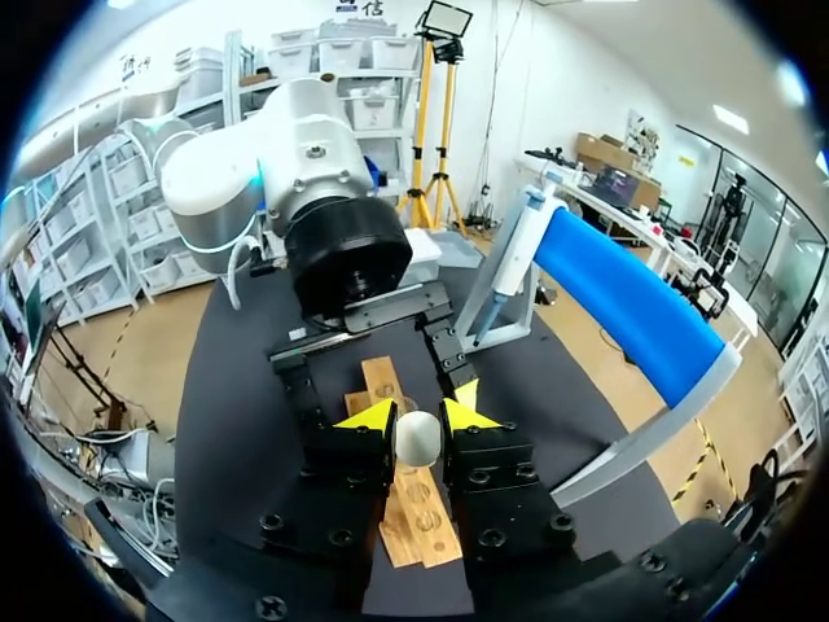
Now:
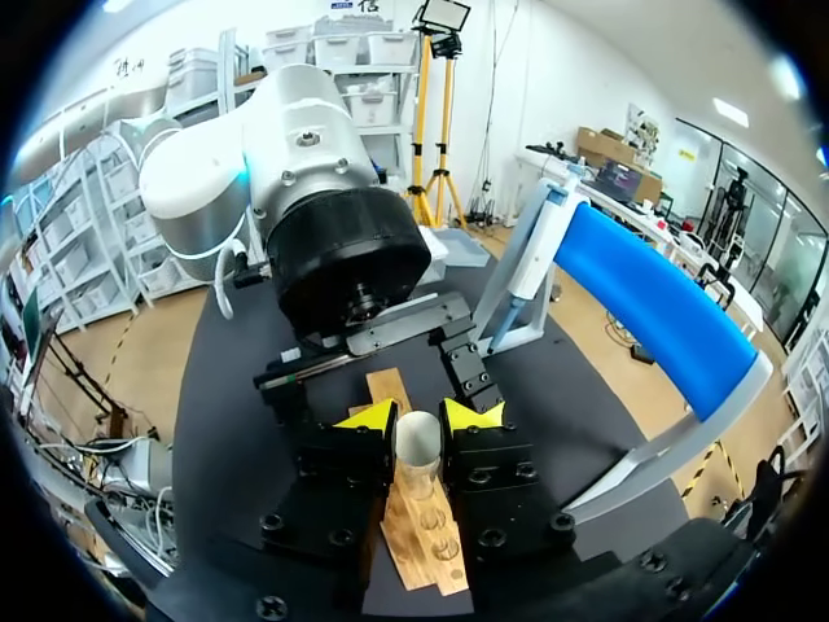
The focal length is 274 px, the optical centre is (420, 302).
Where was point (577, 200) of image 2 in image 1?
[554, 205]
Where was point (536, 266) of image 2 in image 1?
[516, 265]
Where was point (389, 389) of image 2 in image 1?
[382, 376]
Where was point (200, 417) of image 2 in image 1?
[204, 403]
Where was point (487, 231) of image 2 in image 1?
[485, 234]
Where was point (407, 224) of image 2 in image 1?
[394, 226]
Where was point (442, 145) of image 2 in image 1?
[442, 149]
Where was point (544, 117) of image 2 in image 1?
[544, 122]
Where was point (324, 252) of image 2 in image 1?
[331, 245]
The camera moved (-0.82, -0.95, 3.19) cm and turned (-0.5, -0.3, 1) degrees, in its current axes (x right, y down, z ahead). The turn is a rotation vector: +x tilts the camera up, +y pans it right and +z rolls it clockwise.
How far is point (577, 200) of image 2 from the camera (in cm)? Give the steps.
In image 1: (554, 205)
Lens distortion: too large to triangulate
Estimated depth ~ 21.3 cm
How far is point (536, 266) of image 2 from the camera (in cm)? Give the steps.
In image 1: (516, 265)
Lens distortion: too large to triangulate
Estimated depth ~ 24.7 cm
